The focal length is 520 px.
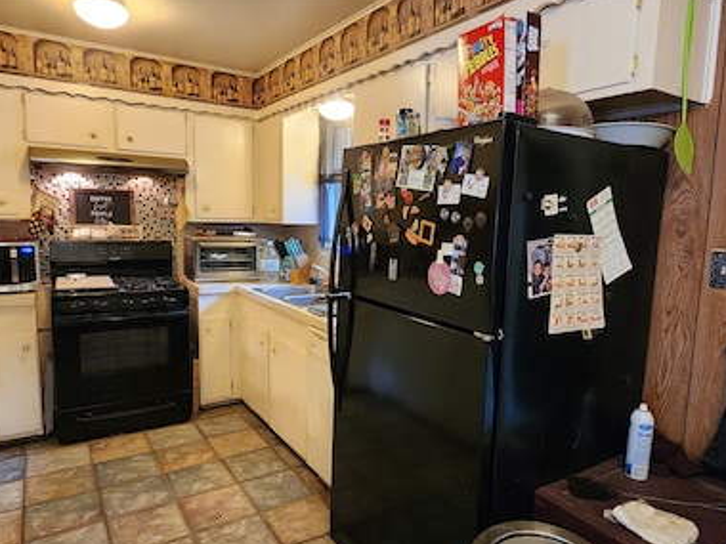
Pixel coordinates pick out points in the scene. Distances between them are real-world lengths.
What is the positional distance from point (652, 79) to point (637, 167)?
241 millimetres

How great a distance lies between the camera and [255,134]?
3973 millimetres

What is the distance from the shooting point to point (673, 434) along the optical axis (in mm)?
1603

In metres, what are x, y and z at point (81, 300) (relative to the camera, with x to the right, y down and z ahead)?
(-1.64, 0.17, 3.10)

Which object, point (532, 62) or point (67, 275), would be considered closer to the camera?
point (532, 62)

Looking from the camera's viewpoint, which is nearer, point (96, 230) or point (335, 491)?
point (335, 491)

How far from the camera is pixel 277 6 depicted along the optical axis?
2.69m

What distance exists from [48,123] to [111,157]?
0.39 meters

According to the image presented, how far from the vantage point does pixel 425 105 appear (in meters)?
2.21

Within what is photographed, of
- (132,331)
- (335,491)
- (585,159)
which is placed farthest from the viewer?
(132,331)

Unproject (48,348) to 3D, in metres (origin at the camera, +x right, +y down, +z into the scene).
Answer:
(-1.90, 0.46, 3.23)

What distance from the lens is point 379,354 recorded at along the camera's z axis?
178cm

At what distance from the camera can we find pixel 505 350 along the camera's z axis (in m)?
1.31

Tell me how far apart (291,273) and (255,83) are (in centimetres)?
150

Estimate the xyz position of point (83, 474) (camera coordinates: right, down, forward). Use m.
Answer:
(-1.47, 1.07, 2.80)

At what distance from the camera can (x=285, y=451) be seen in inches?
121

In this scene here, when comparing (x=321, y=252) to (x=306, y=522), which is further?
(x=321, y=252)

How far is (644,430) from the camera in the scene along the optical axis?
1446 mm

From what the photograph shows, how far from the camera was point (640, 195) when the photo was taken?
1510 mm

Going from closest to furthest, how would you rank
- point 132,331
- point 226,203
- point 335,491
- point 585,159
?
point 585,159 → point 335,491 → point 132,331 → point 226,203

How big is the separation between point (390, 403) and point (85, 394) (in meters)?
2.27

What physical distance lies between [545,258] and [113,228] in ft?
10.7

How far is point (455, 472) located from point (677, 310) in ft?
2.79
